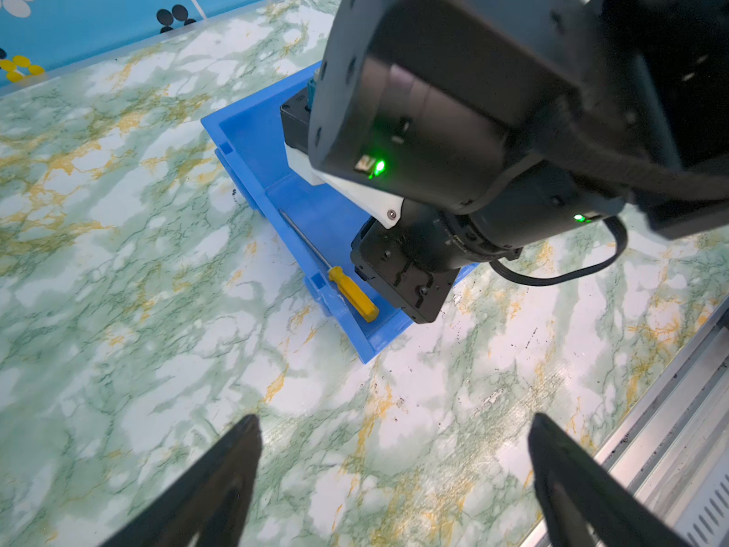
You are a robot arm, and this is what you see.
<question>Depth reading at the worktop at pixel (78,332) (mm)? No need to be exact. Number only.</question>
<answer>329</answer>
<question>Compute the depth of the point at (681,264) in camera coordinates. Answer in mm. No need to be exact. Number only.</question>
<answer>370</answer>
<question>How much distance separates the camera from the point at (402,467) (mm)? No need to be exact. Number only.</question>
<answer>305</answer>
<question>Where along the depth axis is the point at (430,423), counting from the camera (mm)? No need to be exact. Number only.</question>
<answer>315</answer>
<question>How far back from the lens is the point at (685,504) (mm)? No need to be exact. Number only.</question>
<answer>299</answer>
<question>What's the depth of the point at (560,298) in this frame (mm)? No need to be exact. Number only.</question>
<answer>353</answer>
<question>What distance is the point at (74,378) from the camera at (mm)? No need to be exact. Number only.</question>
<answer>319</answer>
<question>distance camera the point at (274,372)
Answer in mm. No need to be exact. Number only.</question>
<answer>324</answer>
